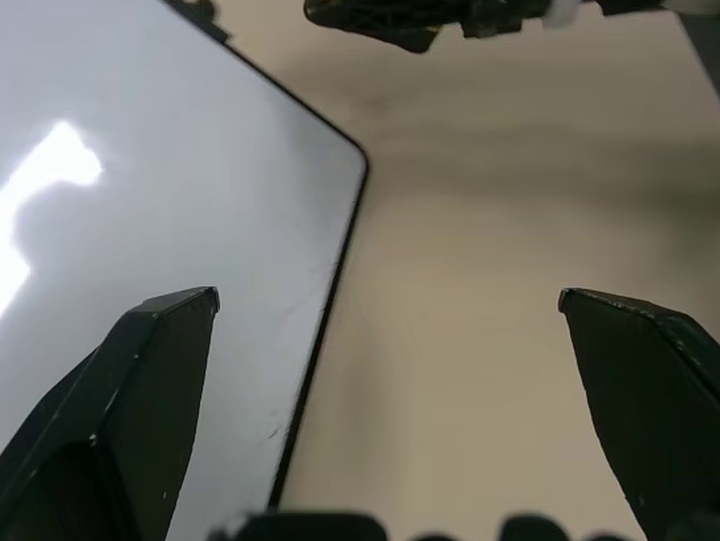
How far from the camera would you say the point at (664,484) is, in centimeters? 7.3
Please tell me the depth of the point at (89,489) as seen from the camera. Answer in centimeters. 6.0
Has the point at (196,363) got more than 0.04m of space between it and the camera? Yep.
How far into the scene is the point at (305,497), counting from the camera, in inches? 7.9
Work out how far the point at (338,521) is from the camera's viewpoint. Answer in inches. 2.2
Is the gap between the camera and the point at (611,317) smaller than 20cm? Yep.
